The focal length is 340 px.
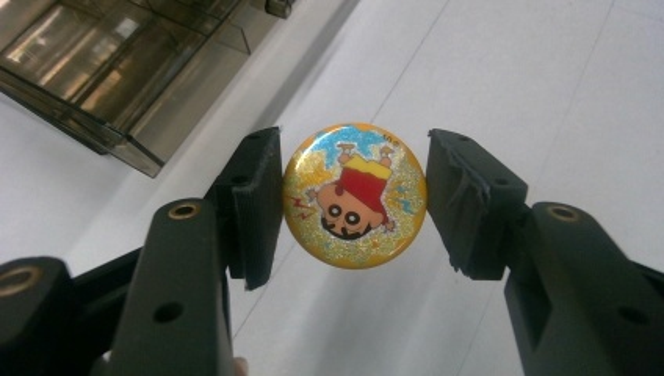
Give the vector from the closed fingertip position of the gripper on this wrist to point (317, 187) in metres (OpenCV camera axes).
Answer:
(-0.009, 0.004, -0.014)

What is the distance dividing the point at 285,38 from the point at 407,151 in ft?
0.535

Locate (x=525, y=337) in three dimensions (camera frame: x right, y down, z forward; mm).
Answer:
(40, 31, 69)

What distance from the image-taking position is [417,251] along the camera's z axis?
0.542 feet

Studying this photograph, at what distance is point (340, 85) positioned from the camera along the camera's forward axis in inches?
8.10

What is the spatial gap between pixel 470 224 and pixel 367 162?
0.031m

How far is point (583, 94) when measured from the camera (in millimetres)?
191

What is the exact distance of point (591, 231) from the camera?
0.067 metres

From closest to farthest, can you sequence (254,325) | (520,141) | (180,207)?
(180,207)
(254,325)
(520,141)

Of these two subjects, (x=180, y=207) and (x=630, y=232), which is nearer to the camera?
(x=180, y=207)

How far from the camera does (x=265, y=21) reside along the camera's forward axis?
17.4 centimetres

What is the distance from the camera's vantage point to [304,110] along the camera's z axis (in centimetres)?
20.1

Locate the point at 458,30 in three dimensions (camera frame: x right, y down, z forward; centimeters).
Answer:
(8.0, -10.0, 21.5)

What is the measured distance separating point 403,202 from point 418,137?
104 millimetres

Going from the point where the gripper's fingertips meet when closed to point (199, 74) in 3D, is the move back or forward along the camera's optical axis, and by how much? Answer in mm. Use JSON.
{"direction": "forward", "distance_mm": 40}

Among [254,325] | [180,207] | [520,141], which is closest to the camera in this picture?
[180,207]

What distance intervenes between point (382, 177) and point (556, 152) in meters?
0.136

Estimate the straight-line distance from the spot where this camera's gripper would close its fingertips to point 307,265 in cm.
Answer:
7.5

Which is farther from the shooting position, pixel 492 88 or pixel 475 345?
pixel 492 88

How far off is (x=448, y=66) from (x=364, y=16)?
2.64 inches

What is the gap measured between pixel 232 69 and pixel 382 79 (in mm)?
88

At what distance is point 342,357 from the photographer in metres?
0.150

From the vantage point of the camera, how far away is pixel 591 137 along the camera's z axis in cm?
18.1

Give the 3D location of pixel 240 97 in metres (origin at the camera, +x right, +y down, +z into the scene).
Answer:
(-0.056, -0.056, 0.209)

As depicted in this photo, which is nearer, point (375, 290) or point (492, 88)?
point (375, 290)

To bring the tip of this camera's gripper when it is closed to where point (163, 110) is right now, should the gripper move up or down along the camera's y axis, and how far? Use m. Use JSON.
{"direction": "up", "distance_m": 0.027}

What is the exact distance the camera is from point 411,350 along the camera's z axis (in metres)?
0.149
